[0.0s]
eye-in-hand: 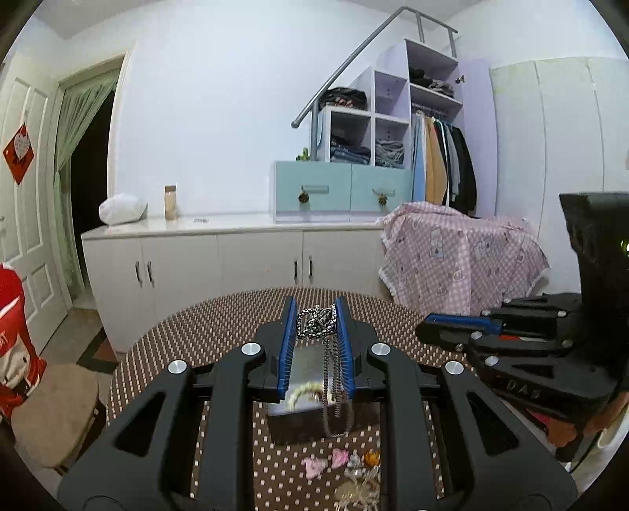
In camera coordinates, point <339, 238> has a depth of 1.11 meters.
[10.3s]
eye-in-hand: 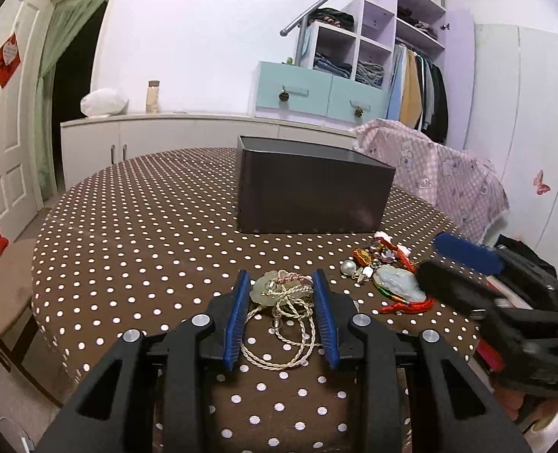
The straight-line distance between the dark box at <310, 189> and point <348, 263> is 0.07 meters.
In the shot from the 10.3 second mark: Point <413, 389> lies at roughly 0.05 meters from the camera.
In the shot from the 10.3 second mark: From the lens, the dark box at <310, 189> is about 0.18 meters away.
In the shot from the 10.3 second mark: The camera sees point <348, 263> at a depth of 0.16 meters.
